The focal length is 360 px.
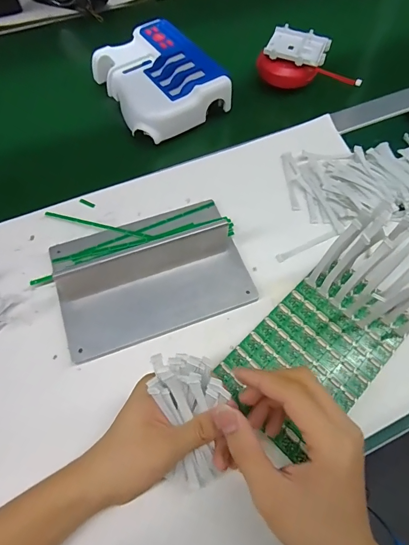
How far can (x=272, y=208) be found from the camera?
45.1 cm

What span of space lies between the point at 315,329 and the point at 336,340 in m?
0.022

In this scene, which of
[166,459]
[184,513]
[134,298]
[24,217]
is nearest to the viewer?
[166,459]

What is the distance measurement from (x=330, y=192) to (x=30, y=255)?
0.370 m

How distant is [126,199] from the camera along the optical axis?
0.446m

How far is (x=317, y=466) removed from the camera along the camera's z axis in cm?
22.6

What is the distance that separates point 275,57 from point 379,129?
0.604 ft

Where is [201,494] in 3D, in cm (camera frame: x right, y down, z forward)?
(-0.3, 20.1, 32.6)

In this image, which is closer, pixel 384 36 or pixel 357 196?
pixel 357 196

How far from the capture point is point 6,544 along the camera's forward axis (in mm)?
250

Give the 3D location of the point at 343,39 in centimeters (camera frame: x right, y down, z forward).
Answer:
(35.7, -60.0, 90.7)

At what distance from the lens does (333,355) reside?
0.351 m

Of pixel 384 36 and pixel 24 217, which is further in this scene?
pixel 384 36

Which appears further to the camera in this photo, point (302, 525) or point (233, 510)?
point (233, 510)

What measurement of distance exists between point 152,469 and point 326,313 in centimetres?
22.0

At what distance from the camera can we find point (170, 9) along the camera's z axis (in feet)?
2.286

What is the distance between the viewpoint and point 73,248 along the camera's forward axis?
40.5 centimetres

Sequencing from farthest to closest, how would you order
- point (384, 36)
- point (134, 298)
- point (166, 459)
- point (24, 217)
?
point (384, 36), point (24, 217), point (134, 298), point (166, 459)

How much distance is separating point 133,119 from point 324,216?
11.12 inches

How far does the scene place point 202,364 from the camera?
0.286m

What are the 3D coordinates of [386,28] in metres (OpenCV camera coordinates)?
(0.489, -0.655, 0.945)

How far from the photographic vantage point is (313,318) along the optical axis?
0.366 meters

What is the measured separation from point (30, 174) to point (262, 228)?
54.6 cm
